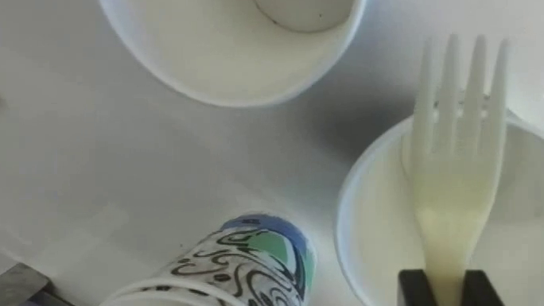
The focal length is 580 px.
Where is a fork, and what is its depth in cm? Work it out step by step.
Location: (455, 145)
Edges: (409, 179), (495, 191)
Apparent span = √((495 - 409)² + (191 - 179)²) = 87 px
Physical span ≈ 2.4 cm
Depth = focal length · physical span / apparent span = 580 · 2.4 / 87 = 16.0 cm
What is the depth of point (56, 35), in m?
0.309
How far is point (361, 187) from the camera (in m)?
0.200
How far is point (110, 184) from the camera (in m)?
0.343
